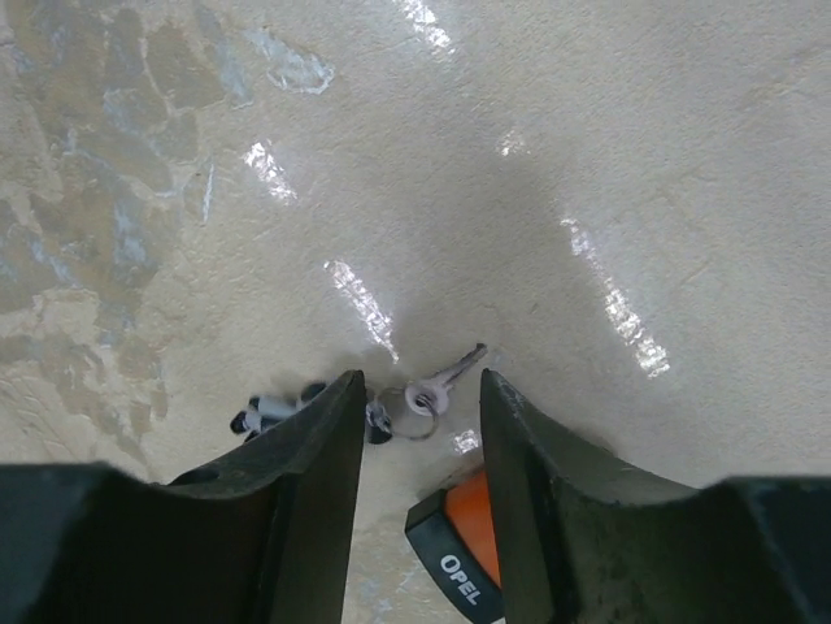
Input: How far do the fingertips need to slide left or right to match up with the small silver key @ (447, 380), in inches? Just the number. Count right as positive.
Output: 0.3
Input: How far forward until the jaws are level with the small silver key @ (447, 380), in inches? Just the number.
Output: 0.6
